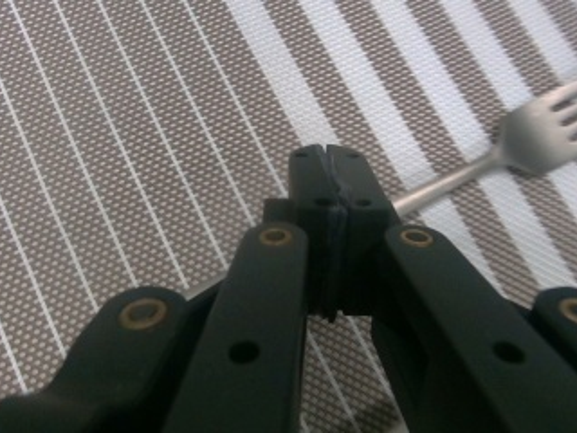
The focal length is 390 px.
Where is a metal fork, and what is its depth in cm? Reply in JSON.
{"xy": [549, 134], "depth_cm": 12.9}
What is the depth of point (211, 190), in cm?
12.1
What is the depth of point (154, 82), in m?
0.126
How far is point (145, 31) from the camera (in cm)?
12.8
